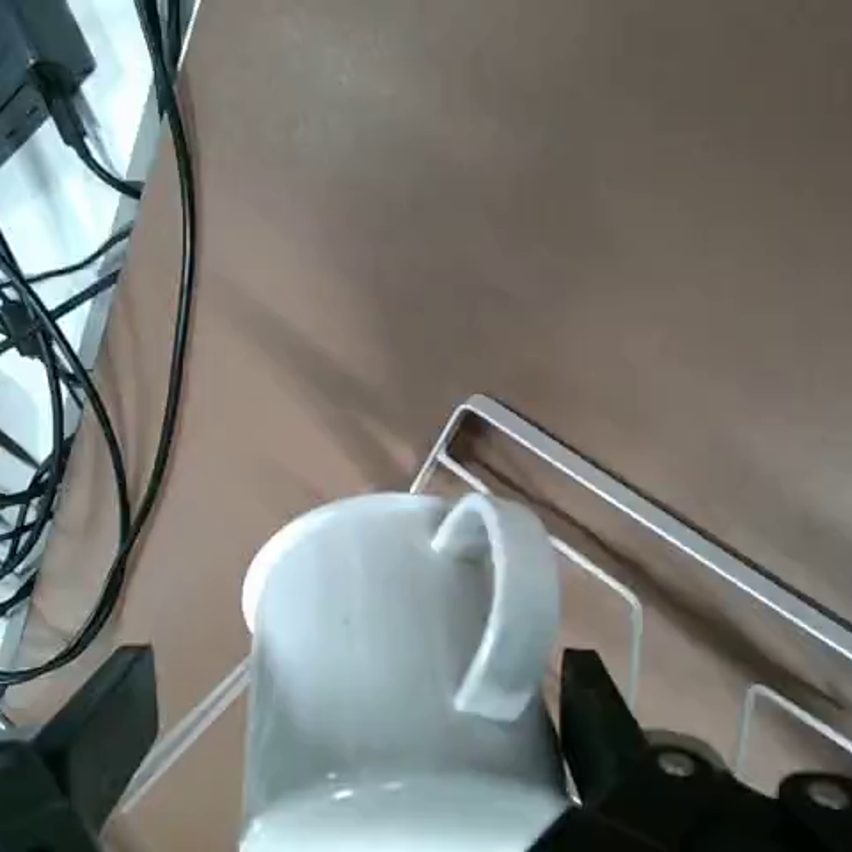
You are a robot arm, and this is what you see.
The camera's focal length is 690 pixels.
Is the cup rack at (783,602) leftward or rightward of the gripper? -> Right.
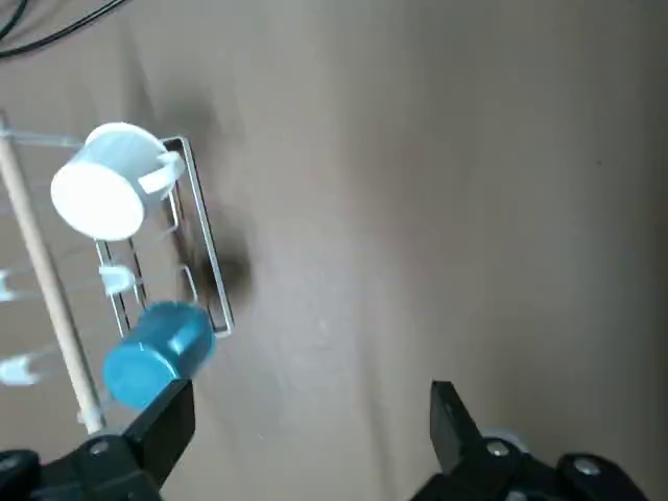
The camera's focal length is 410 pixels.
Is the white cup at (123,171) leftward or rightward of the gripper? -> Left.
